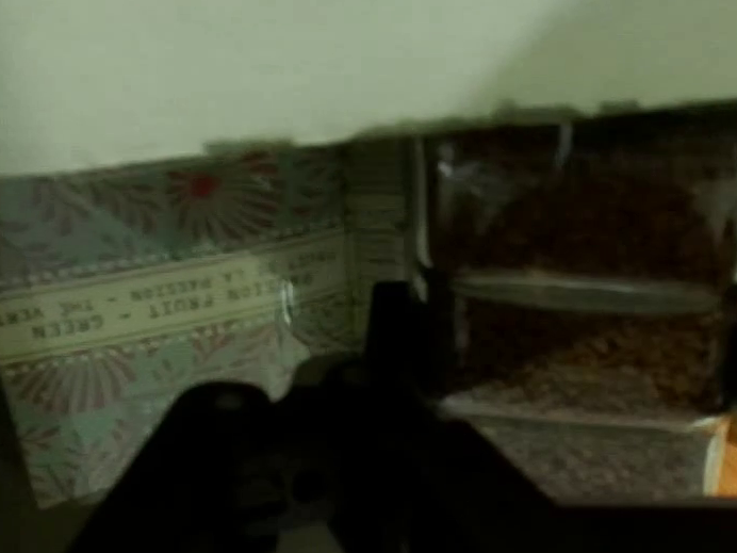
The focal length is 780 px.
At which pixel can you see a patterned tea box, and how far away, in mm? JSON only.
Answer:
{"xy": [157, 312], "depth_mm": 160}

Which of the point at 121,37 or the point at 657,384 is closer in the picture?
the point at 121,37

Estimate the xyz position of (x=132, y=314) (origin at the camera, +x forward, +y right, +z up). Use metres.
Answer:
(0.159, -0.047, -0.007)

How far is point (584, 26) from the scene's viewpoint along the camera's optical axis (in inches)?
3.72

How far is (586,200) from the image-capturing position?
0.12 m

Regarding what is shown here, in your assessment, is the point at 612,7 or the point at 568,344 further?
the point at 568,344

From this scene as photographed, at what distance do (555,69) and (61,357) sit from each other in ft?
0.37

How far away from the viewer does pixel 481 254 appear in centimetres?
12.3

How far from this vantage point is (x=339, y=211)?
0.538 feet

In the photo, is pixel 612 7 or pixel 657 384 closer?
pixel 612 7

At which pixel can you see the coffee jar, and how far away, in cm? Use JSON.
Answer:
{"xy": [583, 227], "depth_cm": 11.8}

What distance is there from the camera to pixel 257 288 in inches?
6.50

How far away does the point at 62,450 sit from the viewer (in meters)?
0.17

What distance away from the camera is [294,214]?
160 mm

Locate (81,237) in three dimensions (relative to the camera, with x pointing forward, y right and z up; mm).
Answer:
(148, -53, 7)

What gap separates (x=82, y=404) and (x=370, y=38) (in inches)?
4.31

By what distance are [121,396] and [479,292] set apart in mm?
83

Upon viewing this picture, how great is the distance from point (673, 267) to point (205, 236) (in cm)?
8.8

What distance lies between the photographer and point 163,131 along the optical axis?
0.09 metres
